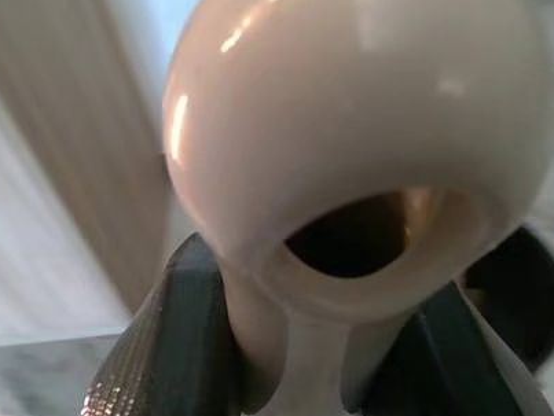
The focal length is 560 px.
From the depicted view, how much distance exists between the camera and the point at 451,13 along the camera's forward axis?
56mm

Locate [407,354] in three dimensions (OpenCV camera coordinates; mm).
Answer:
(15, 17, 64)

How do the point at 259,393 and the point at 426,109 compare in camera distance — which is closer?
the point at 426,109

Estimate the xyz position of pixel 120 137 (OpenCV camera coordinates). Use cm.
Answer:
(-26.2, -11.7, 91.8)

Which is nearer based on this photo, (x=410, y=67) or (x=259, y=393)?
(x=410, y=67)

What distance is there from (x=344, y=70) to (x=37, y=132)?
26.26 inches

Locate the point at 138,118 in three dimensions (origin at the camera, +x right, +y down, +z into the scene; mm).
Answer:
(-255, -164, 1010)

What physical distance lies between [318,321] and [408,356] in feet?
0.041

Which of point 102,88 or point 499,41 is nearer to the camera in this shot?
point 499,41

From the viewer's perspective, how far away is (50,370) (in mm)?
909

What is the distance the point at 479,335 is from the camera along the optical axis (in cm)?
6.6

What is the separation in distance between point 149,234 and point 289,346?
37.52 inches

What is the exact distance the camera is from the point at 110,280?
801 mm

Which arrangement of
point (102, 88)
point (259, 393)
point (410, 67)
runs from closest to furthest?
point (410, 67)
point (259, 393)
point (102, 88)

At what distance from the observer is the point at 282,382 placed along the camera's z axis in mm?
71

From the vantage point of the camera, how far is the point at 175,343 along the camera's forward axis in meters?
0.062

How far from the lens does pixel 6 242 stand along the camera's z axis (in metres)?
0.736

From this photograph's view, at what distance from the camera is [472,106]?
0.184 ft

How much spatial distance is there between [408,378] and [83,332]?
36.03 inches

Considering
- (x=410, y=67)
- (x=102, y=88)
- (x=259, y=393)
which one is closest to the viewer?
(x=410, y=67)

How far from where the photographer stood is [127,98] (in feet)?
3.184

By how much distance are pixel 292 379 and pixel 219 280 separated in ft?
0.051

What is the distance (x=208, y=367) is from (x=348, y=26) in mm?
39
